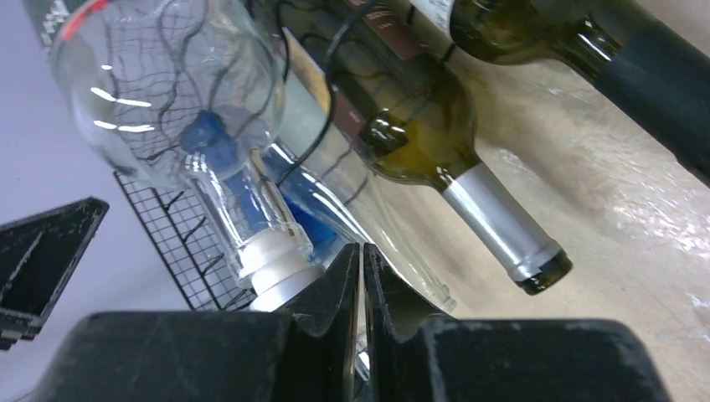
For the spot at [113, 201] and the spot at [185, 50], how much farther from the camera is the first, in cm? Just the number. 37.3
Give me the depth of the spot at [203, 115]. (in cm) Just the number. 14.2
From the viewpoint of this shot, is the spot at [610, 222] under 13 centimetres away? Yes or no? no
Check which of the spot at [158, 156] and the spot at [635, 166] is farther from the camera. spot at [635, 166]
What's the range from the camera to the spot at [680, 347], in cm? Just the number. 20.1
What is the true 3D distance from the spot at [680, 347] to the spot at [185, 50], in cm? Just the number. 28.8
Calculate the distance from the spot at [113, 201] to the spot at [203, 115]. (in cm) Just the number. 46.5
